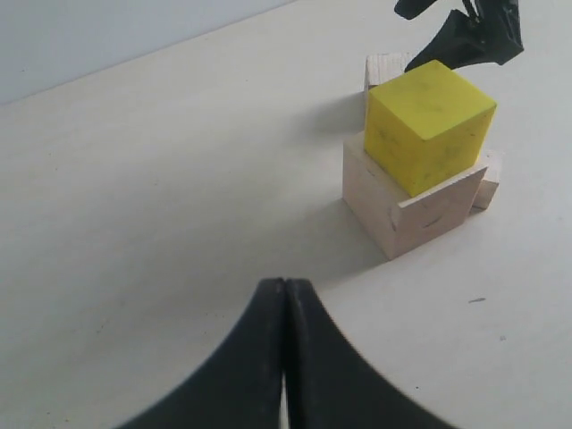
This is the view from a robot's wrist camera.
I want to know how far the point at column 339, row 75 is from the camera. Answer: Close to 53.6 centimetres.
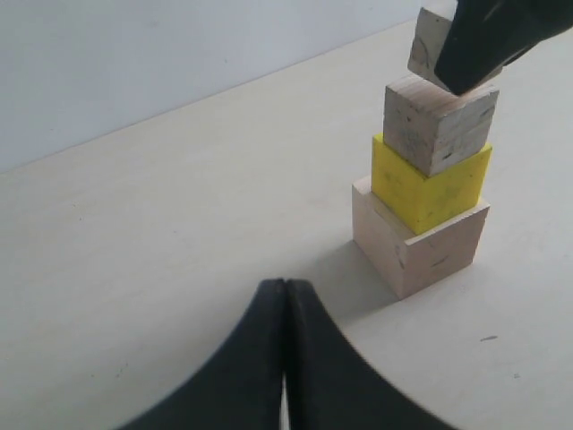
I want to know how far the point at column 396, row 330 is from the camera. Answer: Close to 37.2 centimetres.
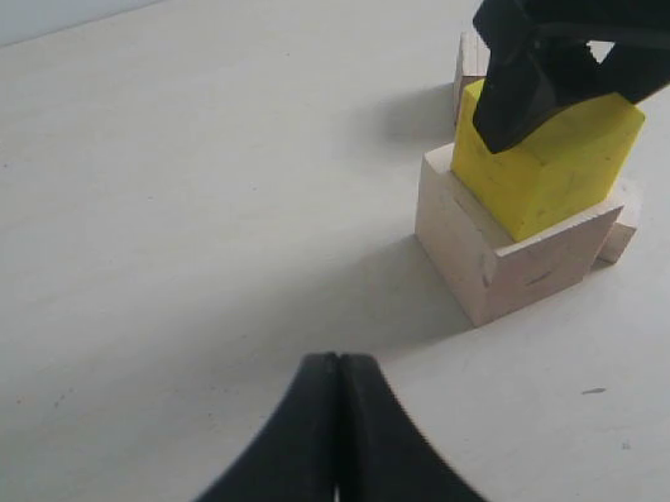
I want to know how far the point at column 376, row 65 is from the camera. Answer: Close to 52.3 centimetres.
